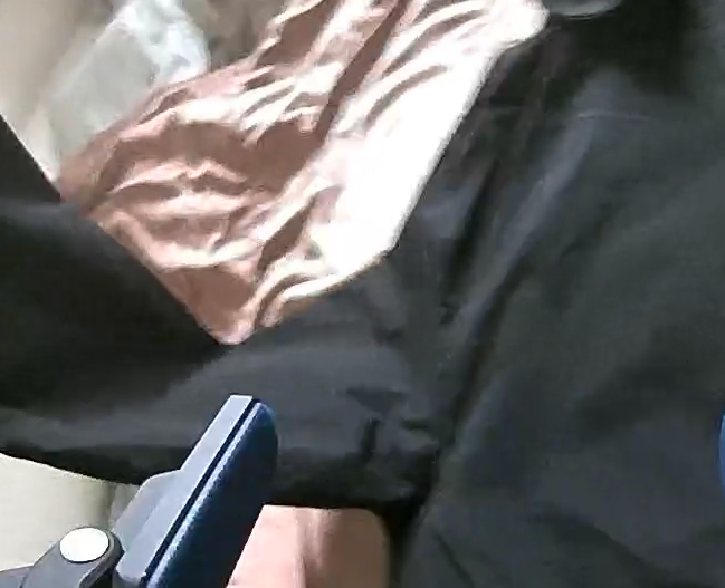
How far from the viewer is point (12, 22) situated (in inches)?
56.07

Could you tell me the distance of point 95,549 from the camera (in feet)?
0.264

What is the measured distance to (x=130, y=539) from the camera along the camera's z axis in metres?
0.085

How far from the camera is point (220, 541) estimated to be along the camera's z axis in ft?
0.309
